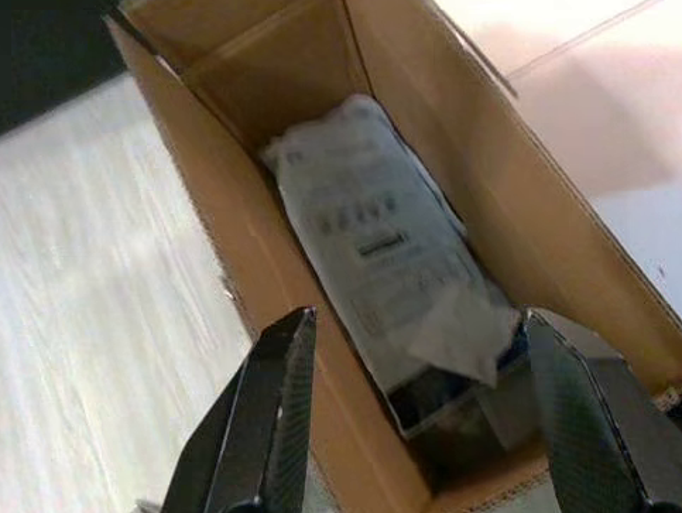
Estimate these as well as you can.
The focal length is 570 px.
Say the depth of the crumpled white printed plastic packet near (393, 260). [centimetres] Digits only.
61.7
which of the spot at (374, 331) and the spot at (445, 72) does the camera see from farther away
spot at (374, 331)
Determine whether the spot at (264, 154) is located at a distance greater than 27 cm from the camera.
yes
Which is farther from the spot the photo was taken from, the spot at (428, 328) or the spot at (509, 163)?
spot at (428, 328)
